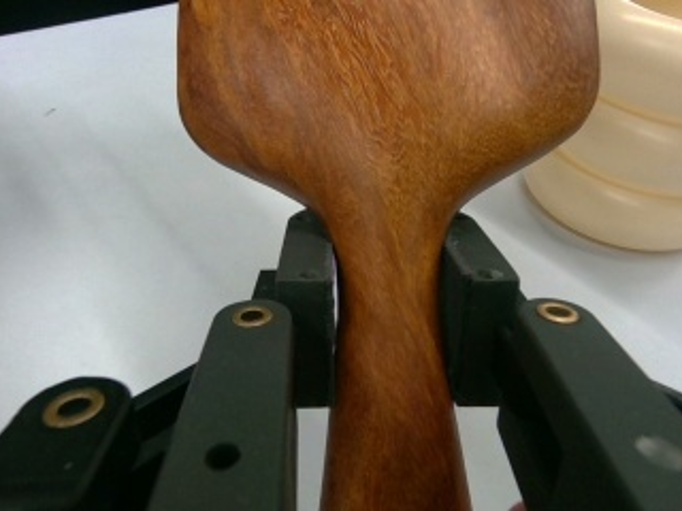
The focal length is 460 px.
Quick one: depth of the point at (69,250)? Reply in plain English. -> From the viewpoint of this photo, the point at (69,250) is 21.7 centimeters away.
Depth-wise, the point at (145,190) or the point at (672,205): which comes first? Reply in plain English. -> The nearer to the camera, of the point at (145,190) and the point at (672,205), is the point at (672,205).
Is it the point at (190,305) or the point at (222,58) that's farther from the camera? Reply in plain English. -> In terms of distance to the camera, between the point at (190,305) and the point at (222,58) the larger belongs to the point at (190,305).
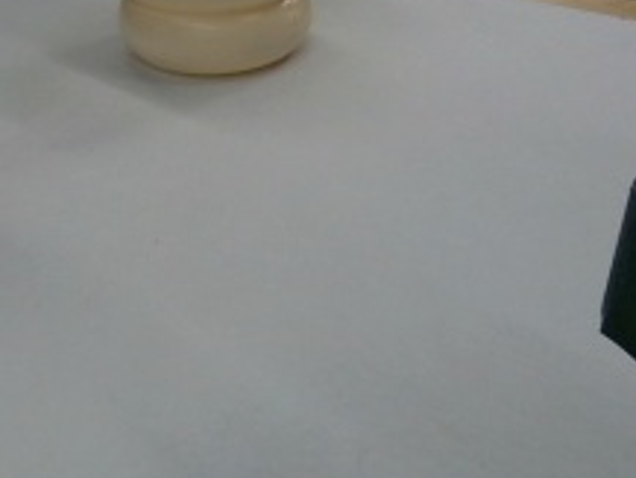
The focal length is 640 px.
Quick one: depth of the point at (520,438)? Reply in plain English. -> From the viewpoint of this photo, the point at (520,438) is 16.5 centimeters away.
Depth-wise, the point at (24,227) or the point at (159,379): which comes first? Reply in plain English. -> The nearer to the camera, of the point at (24,227) and the point at (159,379), is the point at (159,379).
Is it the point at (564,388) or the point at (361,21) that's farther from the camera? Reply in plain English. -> In terms of distance to the camera, between the point at (564,388) and the point at (361,21) the larger belongs to the point at (361,21).
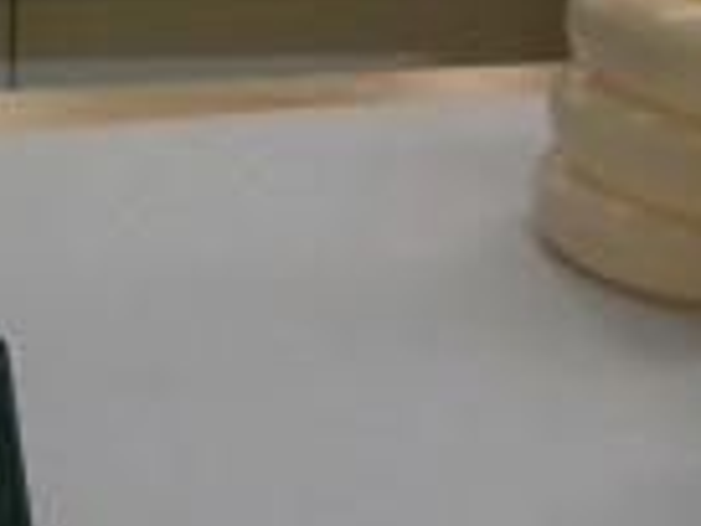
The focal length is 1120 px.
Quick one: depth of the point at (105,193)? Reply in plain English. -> From the viewpoint of this photo, the point at (105,193) is 41.0 centimeters away.
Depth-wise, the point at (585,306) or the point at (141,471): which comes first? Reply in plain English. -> The nearer to the camera, of the point at (585,306) and the point at (141,471), is the point at (141,471).
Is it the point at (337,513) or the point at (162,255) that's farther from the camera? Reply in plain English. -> In terms of distance to the camera, between the point at (337,513) and the point at (162,255) the larger belongs to the point at (162,255).
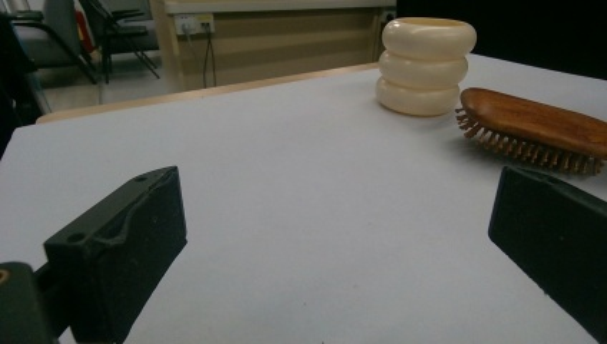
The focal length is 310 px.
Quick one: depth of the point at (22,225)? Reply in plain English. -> From the viewpoint of this photo, the point at (22,225) is 20.6 centimeters away.
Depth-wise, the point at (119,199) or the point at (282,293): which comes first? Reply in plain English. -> The nearer to the camera, of the point at (119,199) and the point at (282,293), is the point at (119,199).
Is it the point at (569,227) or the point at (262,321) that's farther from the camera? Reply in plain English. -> In terms of distance to the camera, between the point at (569,227) and the point at (262,321) the larger belongs to the point at (262,321).
